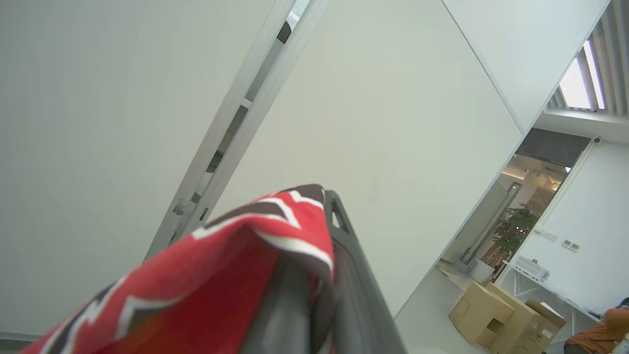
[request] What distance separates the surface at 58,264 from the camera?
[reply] 46.8 cm
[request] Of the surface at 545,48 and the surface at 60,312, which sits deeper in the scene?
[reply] The surface at 545,48
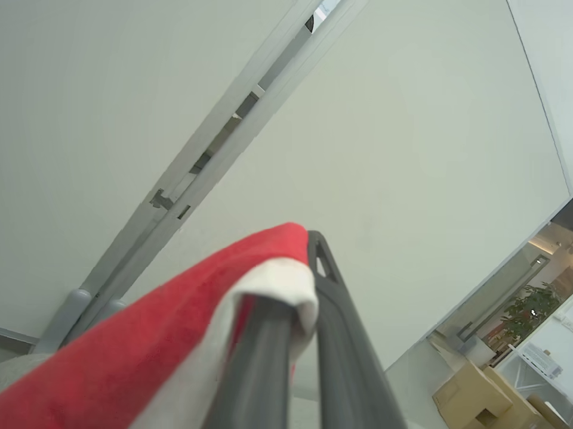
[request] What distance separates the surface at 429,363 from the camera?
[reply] 267.8 cm
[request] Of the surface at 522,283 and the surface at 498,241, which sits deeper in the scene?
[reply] The surface at 522,283
